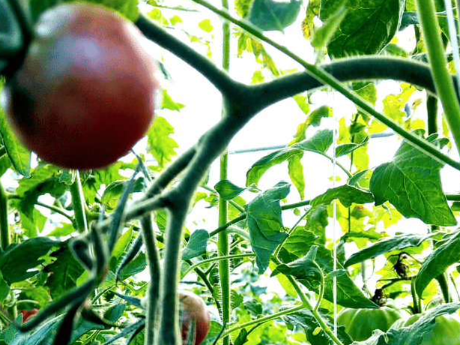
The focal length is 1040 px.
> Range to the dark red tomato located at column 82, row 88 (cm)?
22.4 cm
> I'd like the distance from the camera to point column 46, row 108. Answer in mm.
224 mm
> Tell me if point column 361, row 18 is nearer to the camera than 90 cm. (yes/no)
yes
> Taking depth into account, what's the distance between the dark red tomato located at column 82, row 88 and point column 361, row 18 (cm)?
18.1 cm
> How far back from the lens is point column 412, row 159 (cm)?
36.8 cm
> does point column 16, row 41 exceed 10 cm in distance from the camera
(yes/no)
yes
